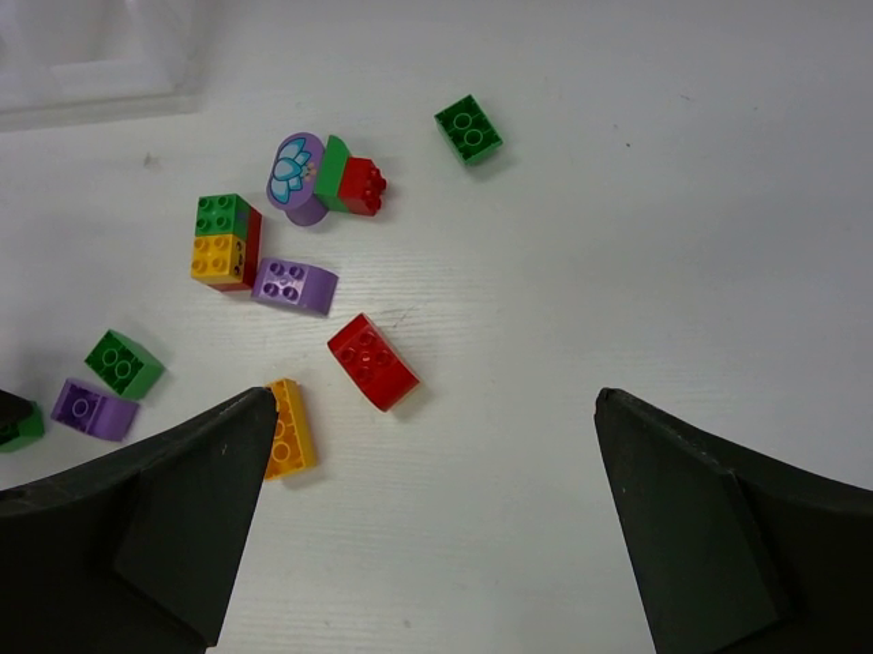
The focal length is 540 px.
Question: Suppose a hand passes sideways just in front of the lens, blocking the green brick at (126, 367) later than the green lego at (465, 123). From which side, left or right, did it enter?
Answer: right

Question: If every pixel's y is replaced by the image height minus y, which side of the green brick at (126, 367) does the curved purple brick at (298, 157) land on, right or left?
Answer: right

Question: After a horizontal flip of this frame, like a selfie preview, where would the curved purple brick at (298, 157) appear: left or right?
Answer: right

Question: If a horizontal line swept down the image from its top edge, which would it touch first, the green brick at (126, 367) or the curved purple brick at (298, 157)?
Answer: the curved purple brick

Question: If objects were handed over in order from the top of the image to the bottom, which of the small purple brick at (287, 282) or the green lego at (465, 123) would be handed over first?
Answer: the green lego

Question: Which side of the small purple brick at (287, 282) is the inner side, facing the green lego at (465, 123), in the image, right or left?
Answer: right

